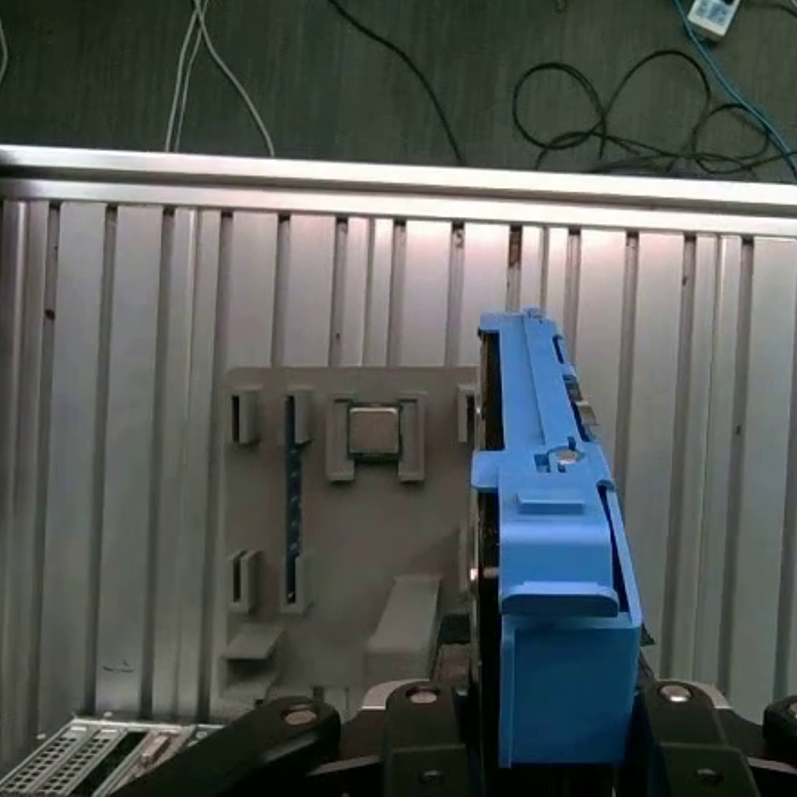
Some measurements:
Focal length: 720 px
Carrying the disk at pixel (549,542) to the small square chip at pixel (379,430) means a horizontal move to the left in the frame.
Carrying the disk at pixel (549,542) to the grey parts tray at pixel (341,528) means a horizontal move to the left in the frame.
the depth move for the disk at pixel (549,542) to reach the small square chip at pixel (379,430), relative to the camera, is farther
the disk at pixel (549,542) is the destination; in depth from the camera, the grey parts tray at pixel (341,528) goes closer
